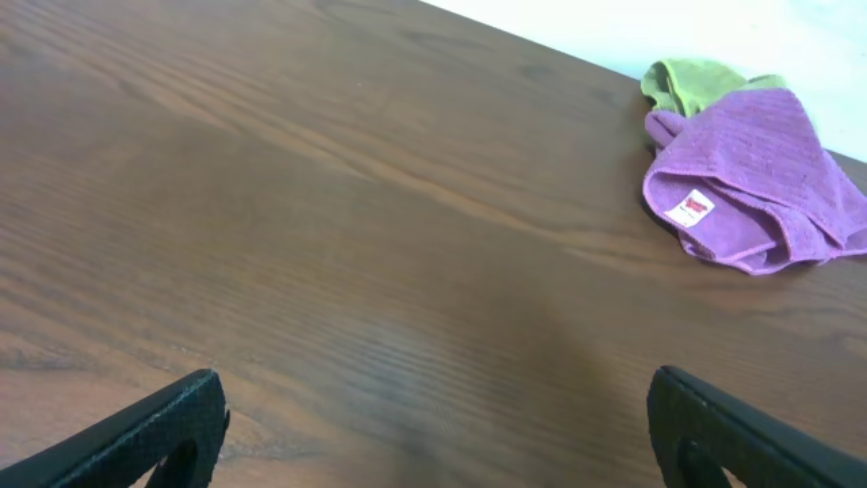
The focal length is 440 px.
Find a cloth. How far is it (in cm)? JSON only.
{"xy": [772, 214], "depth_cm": 32.5}
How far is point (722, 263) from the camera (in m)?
0.33
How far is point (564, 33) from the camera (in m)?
0.54
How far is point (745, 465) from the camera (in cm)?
6.7
